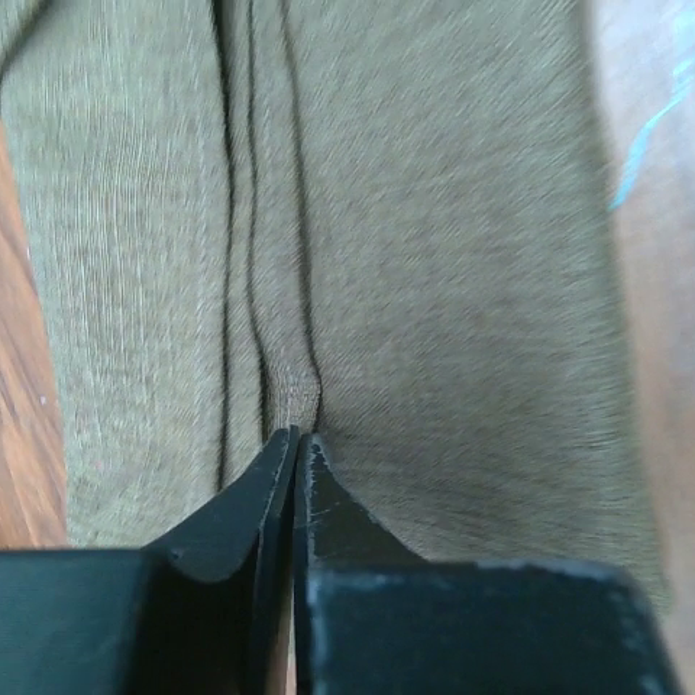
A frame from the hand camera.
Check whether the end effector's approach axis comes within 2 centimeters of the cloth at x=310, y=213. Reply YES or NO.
NO.
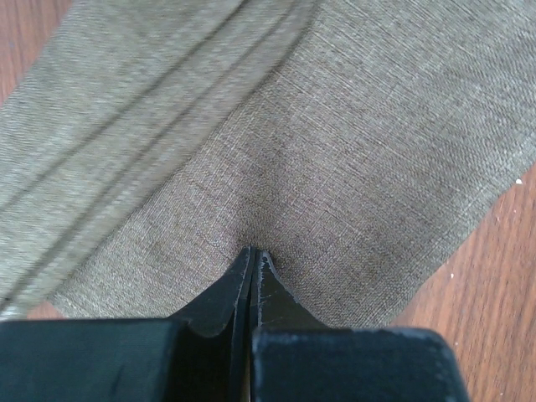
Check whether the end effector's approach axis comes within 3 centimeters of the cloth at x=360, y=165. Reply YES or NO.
NO.
